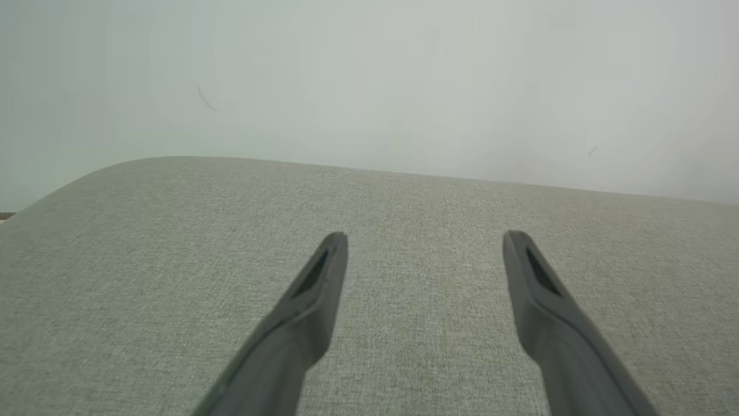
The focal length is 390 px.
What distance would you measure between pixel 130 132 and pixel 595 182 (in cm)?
68.6

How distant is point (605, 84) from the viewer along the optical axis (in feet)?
1.661

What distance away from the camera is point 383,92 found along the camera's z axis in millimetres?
536

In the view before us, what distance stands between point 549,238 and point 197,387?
9.87 inches

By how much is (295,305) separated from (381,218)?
0.228 metres

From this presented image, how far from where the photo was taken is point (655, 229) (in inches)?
12.51

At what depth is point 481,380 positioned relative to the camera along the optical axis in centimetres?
17.8

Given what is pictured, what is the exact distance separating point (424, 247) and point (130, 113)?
1.622ft

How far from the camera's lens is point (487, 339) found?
7.81 inches

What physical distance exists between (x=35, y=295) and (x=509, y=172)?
0.534 meters

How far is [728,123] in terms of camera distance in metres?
0.509

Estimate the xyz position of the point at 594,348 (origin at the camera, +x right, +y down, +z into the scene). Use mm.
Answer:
(39, 24, 61)

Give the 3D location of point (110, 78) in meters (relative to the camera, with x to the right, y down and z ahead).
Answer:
(-0.338, -0.169, 0.551)

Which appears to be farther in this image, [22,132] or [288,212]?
[22,132]

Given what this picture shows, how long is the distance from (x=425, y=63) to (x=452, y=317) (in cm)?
39.6

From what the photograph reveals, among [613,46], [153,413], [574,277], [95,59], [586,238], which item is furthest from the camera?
[95,59]

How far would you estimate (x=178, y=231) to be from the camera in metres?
0.289

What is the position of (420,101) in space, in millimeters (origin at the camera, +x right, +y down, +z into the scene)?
(70, -147, 537)

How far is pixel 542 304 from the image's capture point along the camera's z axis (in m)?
0.071

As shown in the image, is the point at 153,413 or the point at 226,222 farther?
the point at 226,222

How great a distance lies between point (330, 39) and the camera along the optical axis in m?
0.513

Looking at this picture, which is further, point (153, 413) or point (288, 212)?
point (288, 212)

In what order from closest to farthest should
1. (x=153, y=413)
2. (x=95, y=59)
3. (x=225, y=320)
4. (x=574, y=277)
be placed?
(x=153, y=413), (x=225, y=320), (x=574, y=277), (x=95, y=59)
